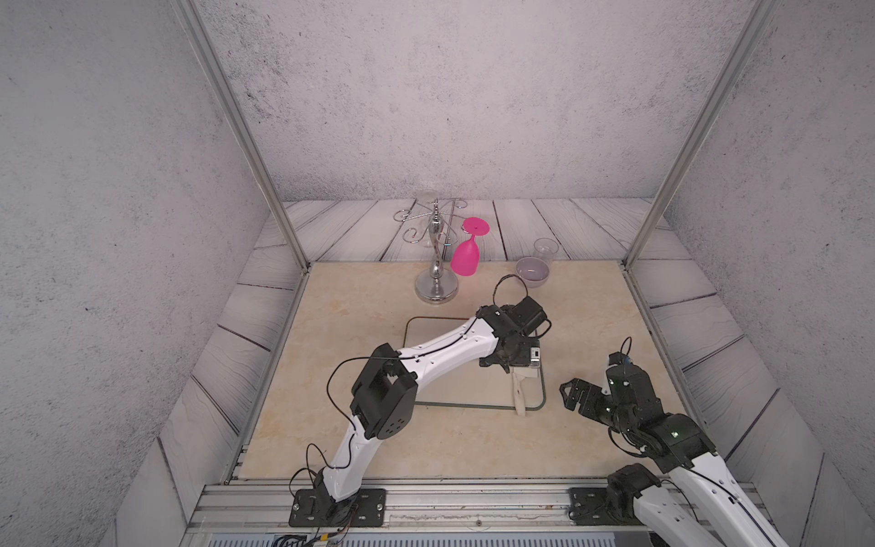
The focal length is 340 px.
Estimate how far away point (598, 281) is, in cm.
118.9
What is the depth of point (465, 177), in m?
1.03
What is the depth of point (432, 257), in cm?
109.9
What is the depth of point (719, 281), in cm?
86.8
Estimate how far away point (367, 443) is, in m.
0.55
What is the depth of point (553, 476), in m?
0.81
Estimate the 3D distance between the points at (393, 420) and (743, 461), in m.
0.85
